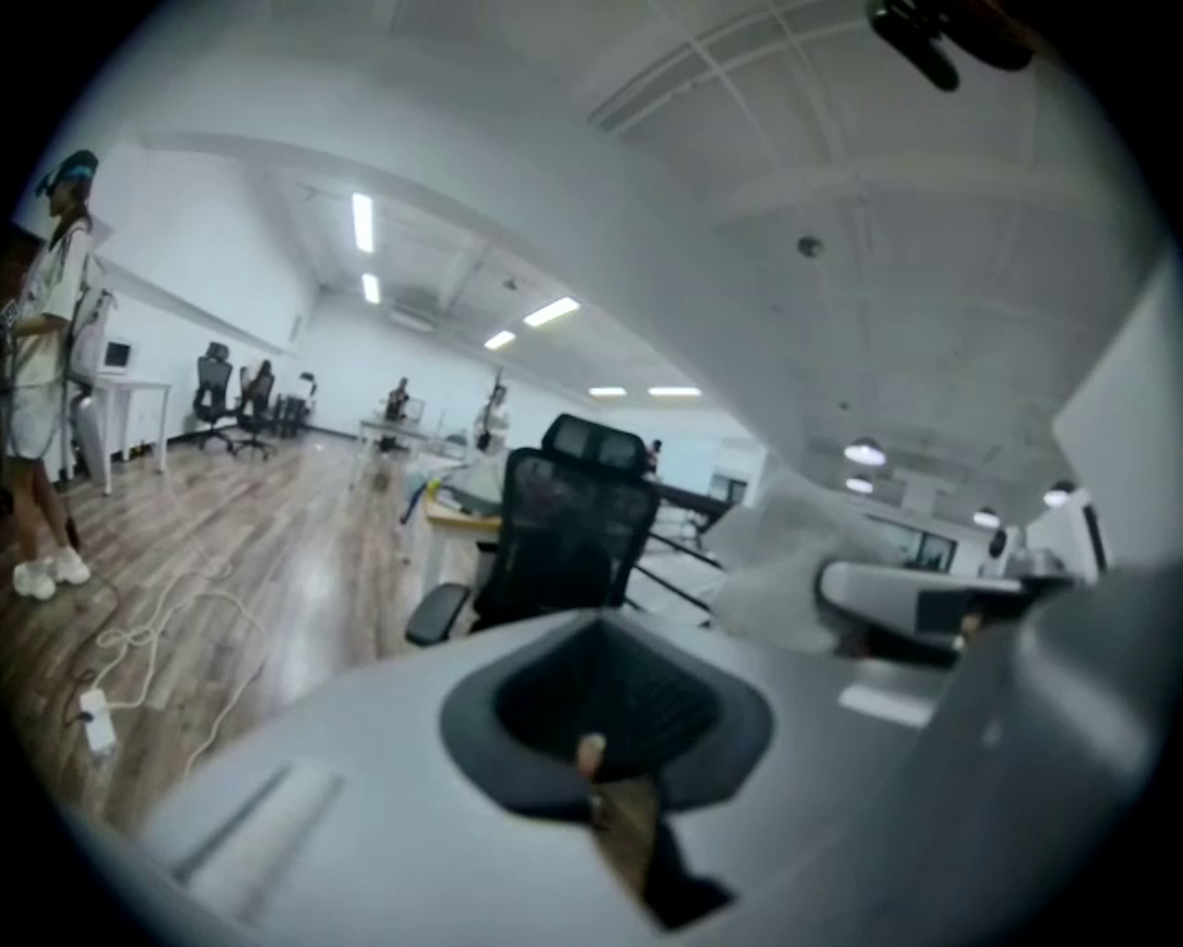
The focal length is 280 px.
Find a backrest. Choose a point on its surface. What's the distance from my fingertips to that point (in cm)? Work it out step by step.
Where the fingertips would meet: pixel (611, 602), depth: about 11.0 cm
Backrest: pixel (577, 518), depth: about 85.8 cm
Forward = object depth - fingertip depth = 85.8 - 11.0 = 74.8 cm
Right of the fingertips: about -5.3 cm
Down from the fingertips: about 8.3 cm
Distance = sqrt(forward^2 + right^2 + down^2) = sqrt(74.8^2 + (-5.3)^2 + 8.3^2) = 75.4 cm
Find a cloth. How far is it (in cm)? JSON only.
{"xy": [773, 548], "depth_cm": 15.2}
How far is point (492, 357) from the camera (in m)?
5.615
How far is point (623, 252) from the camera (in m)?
1.625
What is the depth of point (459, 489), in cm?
99.3
